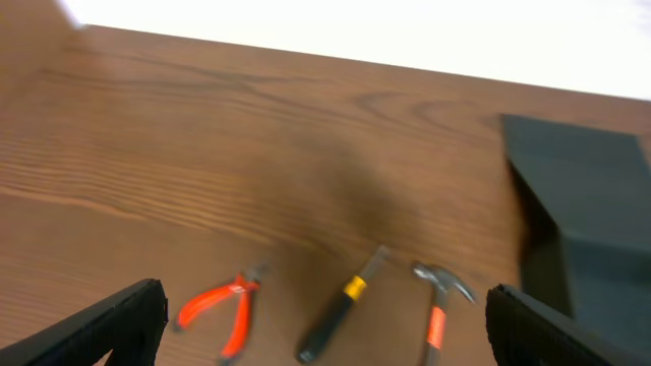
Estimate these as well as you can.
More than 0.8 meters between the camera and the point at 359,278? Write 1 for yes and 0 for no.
0
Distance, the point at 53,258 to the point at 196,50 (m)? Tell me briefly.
The Euclidean distance from the point at 53,258 to the point at 196,50 measures 0.383 meters.
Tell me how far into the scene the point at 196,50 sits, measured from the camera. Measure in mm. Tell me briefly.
The estimated depth of the point at 196,50 from the camera is 566 millimeters.
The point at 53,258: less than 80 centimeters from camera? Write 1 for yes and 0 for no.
1
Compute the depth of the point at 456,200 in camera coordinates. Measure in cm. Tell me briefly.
The point at 456,200 sits 41.9 centimeters from the camera.
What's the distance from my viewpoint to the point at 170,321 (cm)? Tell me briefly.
The distance from the camera to the point at 170,321 is 32.9 centimeters.
